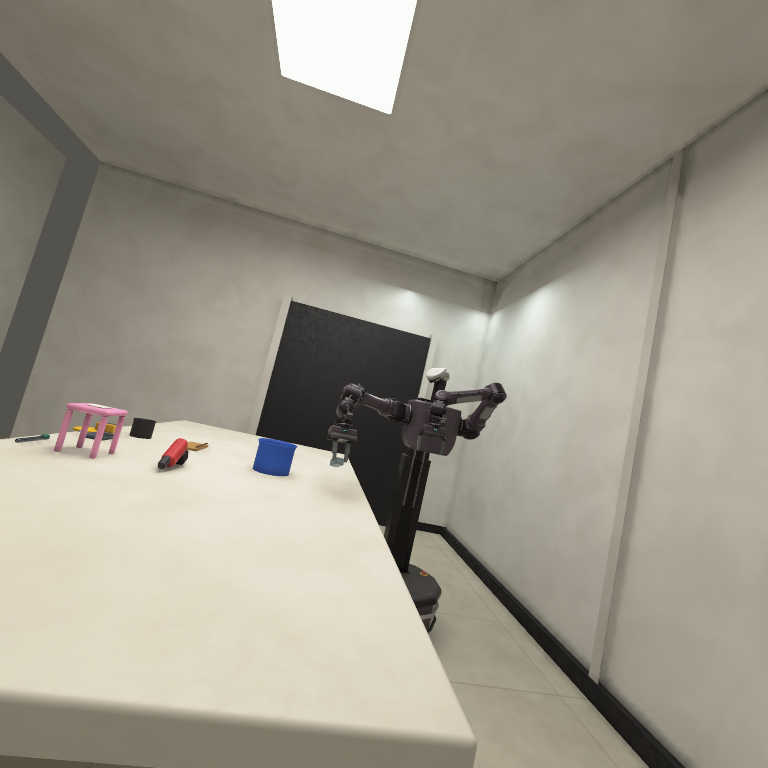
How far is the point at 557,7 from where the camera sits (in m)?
1.569

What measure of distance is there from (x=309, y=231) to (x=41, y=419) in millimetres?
3229

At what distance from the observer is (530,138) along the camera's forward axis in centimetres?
225.3

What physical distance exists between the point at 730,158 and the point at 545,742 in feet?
9.108

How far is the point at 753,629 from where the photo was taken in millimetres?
1274

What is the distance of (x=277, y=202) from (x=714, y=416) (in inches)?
151.48

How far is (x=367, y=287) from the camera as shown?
13.337 feet

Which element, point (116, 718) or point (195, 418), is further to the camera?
point (195, 418)

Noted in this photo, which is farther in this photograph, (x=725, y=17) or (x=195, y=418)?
(x=195, y=418)

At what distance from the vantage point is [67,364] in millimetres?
3533

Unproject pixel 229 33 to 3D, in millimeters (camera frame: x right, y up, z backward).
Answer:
(-865, 1963, -2027)

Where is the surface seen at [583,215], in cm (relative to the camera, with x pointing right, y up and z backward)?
(156.2, 132.0, -283.5)

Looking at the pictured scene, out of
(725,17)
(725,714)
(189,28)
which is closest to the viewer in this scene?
(725,714)

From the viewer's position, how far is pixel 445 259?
407.0cm

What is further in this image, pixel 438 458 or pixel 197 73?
pixel 438 458

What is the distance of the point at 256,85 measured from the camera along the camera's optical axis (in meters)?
2.332

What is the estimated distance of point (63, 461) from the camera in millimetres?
1085

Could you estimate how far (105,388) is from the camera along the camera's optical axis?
11.729 feet

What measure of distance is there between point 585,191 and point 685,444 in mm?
1890

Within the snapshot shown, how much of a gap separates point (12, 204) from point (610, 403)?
17.151 ft

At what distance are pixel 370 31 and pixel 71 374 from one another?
3828 mm

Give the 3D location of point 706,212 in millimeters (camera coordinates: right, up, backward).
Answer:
(1644, 874, -1846)

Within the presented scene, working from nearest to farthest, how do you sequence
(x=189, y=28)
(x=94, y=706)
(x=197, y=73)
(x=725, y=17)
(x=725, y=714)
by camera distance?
1. (x=94, y=706)
2. (x=725, y=714)
3. (x=725, y=17)
4. (x=189, y=28)
5. (x=197, y=73)
